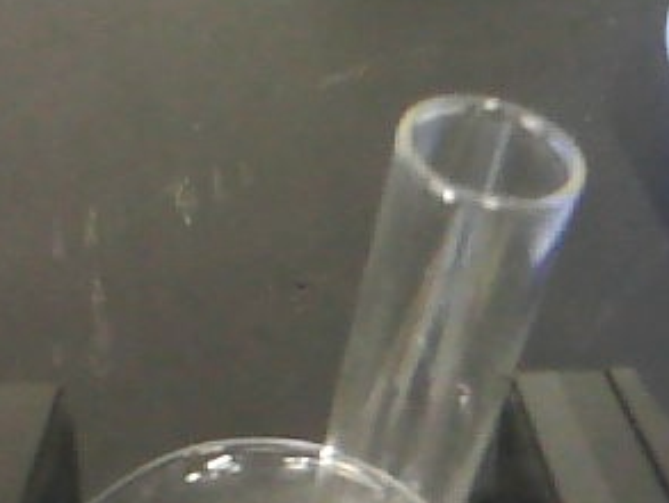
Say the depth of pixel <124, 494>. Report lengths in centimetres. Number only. 20.1
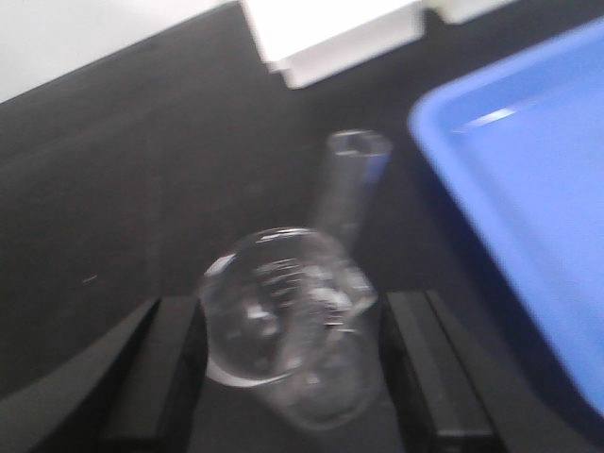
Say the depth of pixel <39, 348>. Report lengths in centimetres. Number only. 38.1
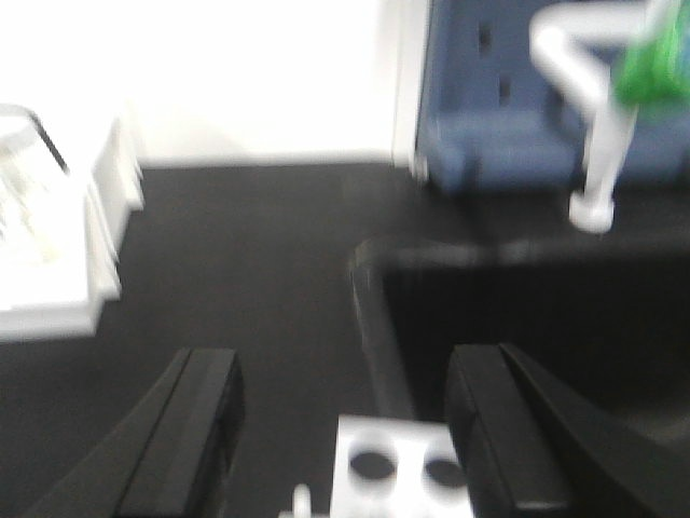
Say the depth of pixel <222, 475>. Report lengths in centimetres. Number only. 9.8
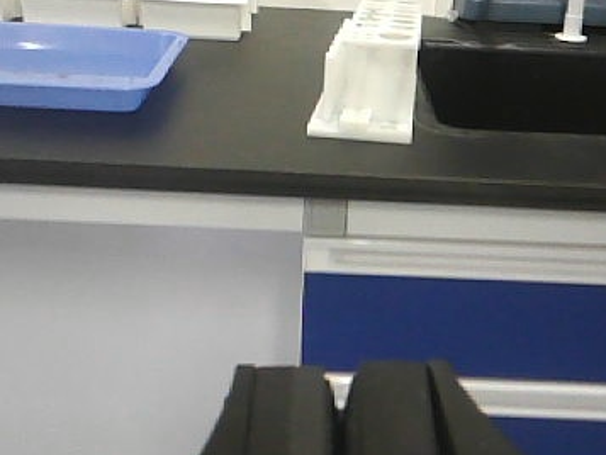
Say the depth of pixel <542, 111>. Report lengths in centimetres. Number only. 119.7
